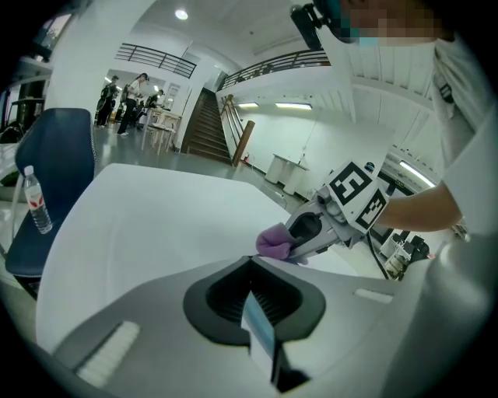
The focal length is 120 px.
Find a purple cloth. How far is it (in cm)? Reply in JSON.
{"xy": [274, 242], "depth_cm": 19.1}
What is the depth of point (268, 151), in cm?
364.4
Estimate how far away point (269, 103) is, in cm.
351.8
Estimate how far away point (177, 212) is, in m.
0.221
